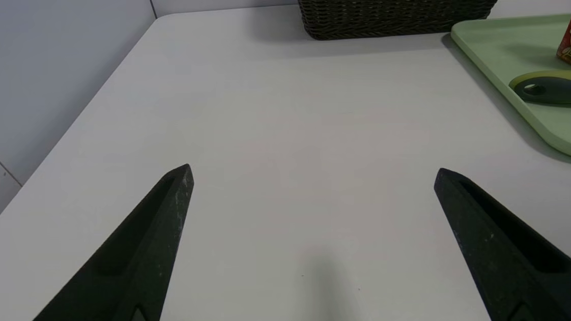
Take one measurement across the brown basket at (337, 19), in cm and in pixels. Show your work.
Actual size ≈ 21.5 cm
Opposite edges: (302, 19), (468, 19)
Size in the image = 468 - 302 = 166 px
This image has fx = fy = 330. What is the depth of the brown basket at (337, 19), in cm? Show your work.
Distance from the camera = focal length × actual size / size in the image = 330 × 21.5 / 166 = 42.7 cm
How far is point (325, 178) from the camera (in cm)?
25.2
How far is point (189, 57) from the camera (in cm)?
43.2
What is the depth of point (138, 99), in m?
0.36
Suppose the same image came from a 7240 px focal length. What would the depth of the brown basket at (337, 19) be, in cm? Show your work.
Distance from the camera = focal length × actual size / size in the image = 7240 × 21.5 / 166 = 937.7 cm
